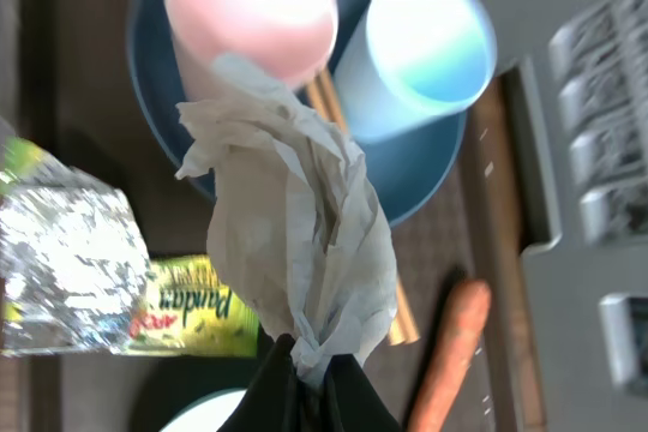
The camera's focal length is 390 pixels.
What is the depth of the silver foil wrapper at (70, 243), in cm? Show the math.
Real size ≈ 9.1 cm
Opposite edges: (66, 168), (77, 350)
Apparent size = √((77 − 66)² + (350 − 168)²) = 182 px
Distance from the camera = focal length × real size / apparent size = 390 × 9.1 / 182 = 19.5 cm
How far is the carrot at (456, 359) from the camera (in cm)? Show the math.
Real size ≈ 2.2 cm
Opposite edges: (435, 353), (469, 363)
Apparent size = √((469 − 435)² + (363 − 353)²) = 35 px
Distance from the camera = focal length × real size / apparent size = 390 × 2.2 / 35 = 24.5 cm
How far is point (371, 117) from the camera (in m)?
0.227
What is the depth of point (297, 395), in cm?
7.1
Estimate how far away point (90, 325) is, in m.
0.196
